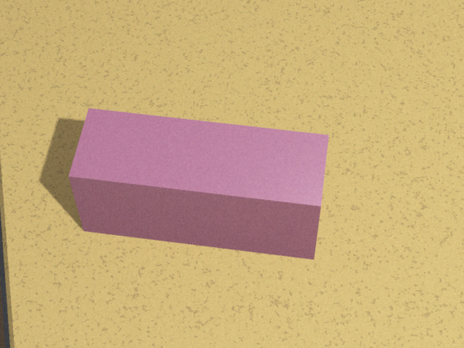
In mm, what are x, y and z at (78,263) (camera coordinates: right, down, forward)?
(-63, 37, 384)

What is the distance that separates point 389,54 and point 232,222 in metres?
0.132

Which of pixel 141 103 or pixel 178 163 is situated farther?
pixel 141 103

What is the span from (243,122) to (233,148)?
0.060 metres

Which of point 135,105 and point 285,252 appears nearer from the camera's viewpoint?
point 285,252

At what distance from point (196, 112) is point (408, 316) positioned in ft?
0.440

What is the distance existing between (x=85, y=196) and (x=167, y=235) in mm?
39

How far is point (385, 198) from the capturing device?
1.313 feet

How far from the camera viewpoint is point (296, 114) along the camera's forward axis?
1.398 feet

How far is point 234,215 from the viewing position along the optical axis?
1.195 feet

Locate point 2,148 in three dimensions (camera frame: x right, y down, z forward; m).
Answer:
(-0.102, -0.011, 0.417)

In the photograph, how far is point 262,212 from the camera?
1.178 ft

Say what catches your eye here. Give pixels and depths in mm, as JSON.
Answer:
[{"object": "block", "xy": [200, 183], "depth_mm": 356}]

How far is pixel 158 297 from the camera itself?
14.76 inches

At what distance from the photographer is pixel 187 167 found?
36.0 cm

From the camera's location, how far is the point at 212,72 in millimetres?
440

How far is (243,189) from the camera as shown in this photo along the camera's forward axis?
1.162ft

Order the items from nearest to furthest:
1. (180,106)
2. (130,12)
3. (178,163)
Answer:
(178,163) < (180,106) < (130,12)
